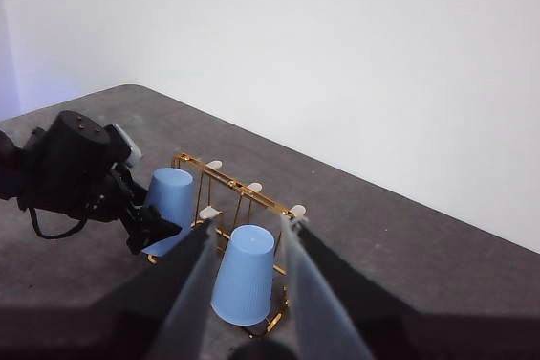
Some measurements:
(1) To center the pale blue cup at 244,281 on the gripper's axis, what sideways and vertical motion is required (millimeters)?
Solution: 16 millimeters left / 277 millimeters down
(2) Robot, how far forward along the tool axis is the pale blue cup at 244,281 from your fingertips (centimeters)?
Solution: 33.1 centimeters
